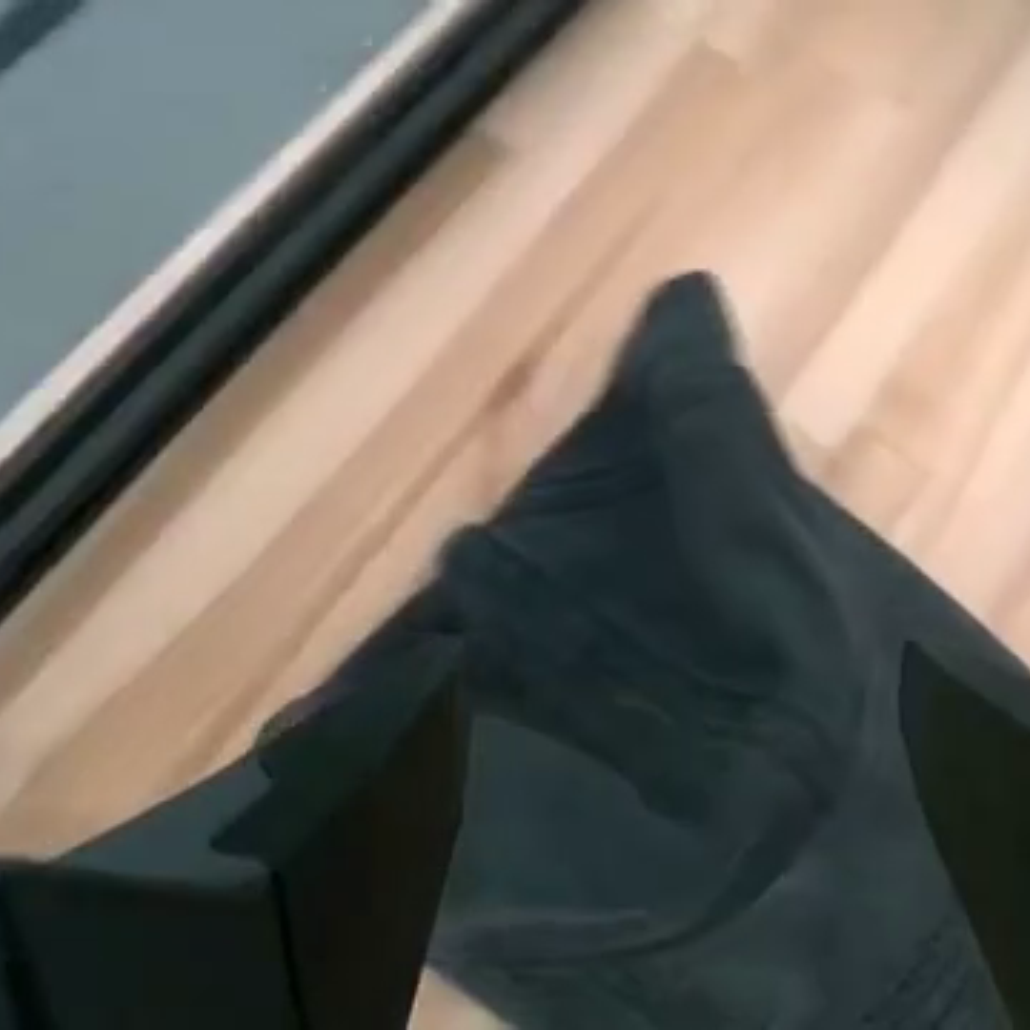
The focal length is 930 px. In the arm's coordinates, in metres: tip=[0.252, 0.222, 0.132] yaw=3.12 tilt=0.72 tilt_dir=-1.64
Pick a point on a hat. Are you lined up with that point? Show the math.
Hat: at (688, 659)
Where the gripper would land, going straight down: (625, 793)
Gap right in the picture ~ 0.016 m
Gap up in the picture ~ 0.034 m
Picture right, in the arm's axes = (cos(yaw), sin(yaw)) = (cos(3.12), sin(3.12)) = (-1.000, 0.022)
Picture up, in the arm's axes = (-sin(yaw), cos(yaw)) = (-0.022, -1.000)
Move = gap right * picture right + gap up * picture up = 0.016 * (-1.000, 0.022) + 0.034 * (-0.022, -1.000) = (-0.017, -0.034) m
New position = tip + move = (0.252, 0.222) + (-0.017, -0.034) = (0.235, 0.188) m
Distance to move = sqrt((-0.017)**2 + (-0.034)**2) = 0.038 m
Lined up (within 0.02 m)? 0.038 >= 0.02, so no
